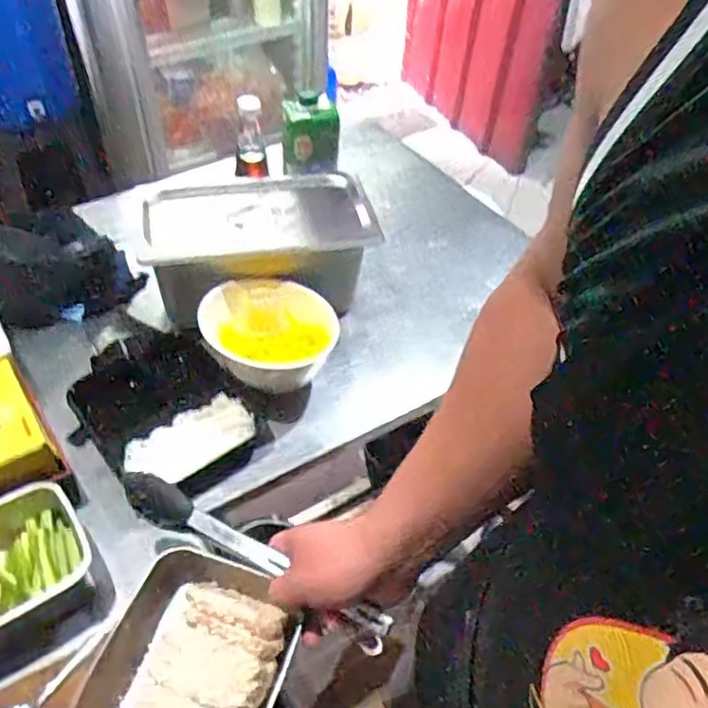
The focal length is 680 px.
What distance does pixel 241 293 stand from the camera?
2.835ft

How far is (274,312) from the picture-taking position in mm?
856

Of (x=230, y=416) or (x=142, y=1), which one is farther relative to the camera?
(x=142, y=1)

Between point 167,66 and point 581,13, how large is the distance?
1226 mm

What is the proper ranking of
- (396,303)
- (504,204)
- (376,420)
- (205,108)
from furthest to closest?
(504,204), (205,108), (396,303), (376,420)

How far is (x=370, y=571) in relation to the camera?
52.4cm

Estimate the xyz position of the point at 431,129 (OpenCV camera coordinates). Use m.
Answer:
(0.295, -0.858, 2.674)

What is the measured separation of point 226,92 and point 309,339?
1332 millimetres

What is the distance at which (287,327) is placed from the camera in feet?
2.761

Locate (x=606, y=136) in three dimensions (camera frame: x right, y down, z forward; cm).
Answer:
(9.6, -8.3, 27.0)

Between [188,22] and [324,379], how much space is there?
3.992 ft

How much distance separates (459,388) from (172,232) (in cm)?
49.2

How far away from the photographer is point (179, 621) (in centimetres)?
57.5

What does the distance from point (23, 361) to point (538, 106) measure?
2.161 metres

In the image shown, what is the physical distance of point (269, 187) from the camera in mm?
953

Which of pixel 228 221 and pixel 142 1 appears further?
pixel 142 1

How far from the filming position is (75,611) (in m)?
0.688

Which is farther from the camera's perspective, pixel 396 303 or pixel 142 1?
pixel 142 1

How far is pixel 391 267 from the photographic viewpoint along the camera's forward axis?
106.3cm

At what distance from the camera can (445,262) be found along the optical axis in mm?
1080

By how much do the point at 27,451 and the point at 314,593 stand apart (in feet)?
1.163

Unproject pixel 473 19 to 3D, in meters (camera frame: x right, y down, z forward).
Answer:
(0.415, -1.170, 2.477)

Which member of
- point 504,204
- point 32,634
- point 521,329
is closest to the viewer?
point 521,329
